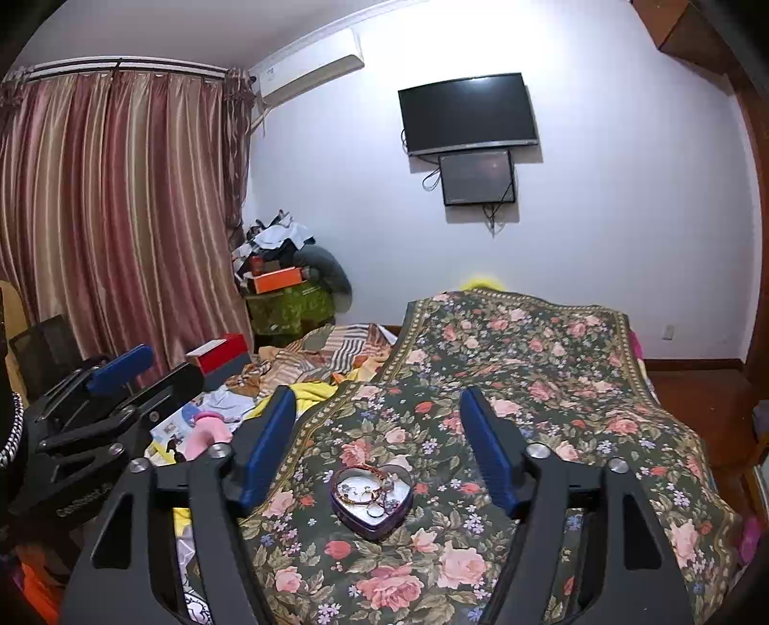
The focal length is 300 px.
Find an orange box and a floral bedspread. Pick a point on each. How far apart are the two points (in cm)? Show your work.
Orange box: pixel (273, 281), depth ≈ 166.4 cm
Floral bedspread: pixel (553, 369), depth ≈ 65.9 cm
Offset across the image ≈ 111.2 cm
Depth offset = 166.4 − 65.9 = 100.5 cm
Distance = √(offset across the image² + depth offset²) = √(111.2² + 100.5²) = 149.9 cm
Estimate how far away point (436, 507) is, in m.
0.301
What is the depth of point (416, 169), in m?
1.564
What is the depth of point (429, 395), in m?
0.504
